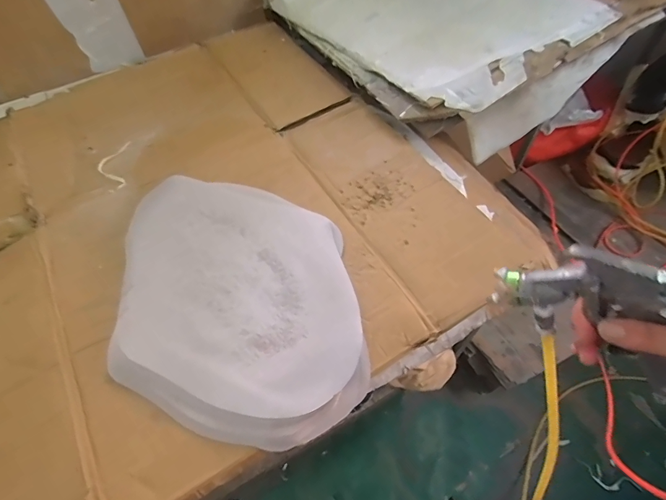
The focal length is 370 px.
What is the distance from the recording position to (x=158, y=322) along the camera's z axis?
24.26 inches

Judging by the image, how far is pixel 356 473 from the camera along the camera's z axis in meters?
1.14

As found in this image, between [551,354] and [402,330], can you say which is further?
[402,330]

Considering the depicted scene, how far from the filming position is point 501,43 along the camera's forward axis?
0.86m

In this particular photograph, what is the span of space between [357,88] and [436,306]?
1.998 ft

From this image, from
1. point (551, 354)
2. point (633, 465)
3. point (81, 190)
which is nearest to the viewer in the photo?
point (551, 354)

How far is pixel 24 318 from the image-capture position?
2.099 ft

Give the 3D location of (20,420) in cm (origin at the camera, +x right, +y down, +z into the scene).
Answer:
(-46.9, 25.6, 56.1)

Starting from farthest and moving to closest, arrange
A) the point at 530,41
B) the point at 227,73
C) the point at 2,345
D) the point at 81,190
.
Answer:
the point at 227,73 → the point at 530,41 → the point at 81,190 → the point at 2,345

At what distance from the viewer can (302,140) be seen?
0.89m

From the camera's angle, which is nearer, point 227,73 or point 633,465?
point 227,73

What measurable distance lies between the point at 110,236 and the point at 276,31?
2.587 feet

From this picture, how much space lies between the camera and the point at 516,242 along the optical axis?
0.72 meters

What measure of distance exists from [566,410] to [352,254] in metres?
0.96

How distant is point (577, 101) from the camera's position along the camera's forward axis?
1498 mm

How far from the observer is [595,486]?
109.8 cm

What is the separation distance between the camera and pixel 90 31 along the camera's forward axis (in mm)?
1060

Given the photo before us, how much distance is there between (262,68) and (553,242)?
1.21m

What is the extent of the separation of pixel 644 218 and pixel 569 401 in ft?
2.54

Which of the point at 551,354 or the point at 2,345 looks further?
the point at 2,345

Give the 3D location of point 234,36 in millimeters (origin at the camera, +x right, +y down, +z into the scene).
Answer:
(-291, -632, 1107)

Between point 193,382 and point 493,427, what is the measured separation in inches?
39.30

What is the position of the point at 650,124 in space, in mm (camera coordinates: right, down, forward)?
(1177, -464, 1384)
